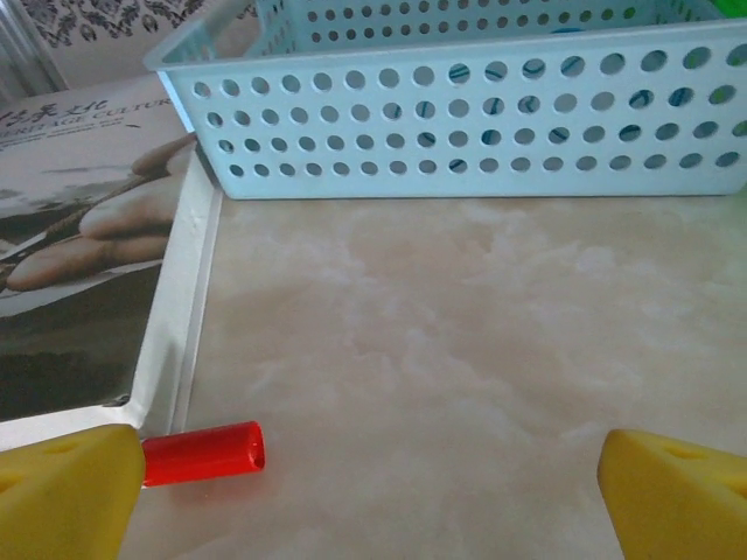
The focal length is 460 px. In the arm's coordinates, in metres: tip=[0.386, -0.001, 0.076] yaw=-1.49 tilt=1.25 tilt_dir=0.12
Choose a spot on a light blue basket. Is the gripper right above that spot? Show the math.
Light blue basket: at (312, 98)
Where the gripper would land: (389, 545)
Gap right in the image ≈ -0.026 m
Gap up in the image ≈ 0.164 m
Image right, in the arm's axes = (cos(yaw), sin(yaw)) = (cos(-1.49), sin(-1.49)) = (0.081, -0.997)
Image up, in the arm's axes = (-sin(yaw), cos(yaw)) = (0.997, 0.081)
Move = gap right × image right + gap up × image up = -0.026 × (0.081, -0.997) + 0.164 × (0.997, 0.081) = (0.161, 0.039) m
Target = tip + move = (0.386, -0.001) + (0.161, 0.039) = (0.547, 0.038) m
Length of the move = √(0.161² + 0.039²) = 0.166 m
Lined up (within 0.02 m)? 0.166 ≥ 0.02, so no
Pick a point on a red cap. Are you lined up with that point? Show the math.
Red cap: at (229, 449)
Where the gripper would land: (389, 545)
Gap right in the image ≈ -0.050 m
Gap up in the image ≈ 0.025 m
Image right, in the arm's axes = (cos(yaw), sin(yaw)) = (cos(-1.49), sin(-1.49)) = (0.081, -0.997)
Image up, in the arm's axes = (-sin(yaw), cos(yaw)) = (0.997, 0.081)
Move = gap right × image right + gap up × image up = -0.050 × (0.081, -0.997) + 0.025 × (0.997, 0.081) = (0.021, 0.052) m
Target = tip + move = (0.386, -0.001) + (0.021, 0.052) = (0.407, 0.051) m
Length of the move = √(0.021² + 0.052²) = 0.056 m
Lined up (within 0.02 m)? 0.056 ≥ 0.02, so no
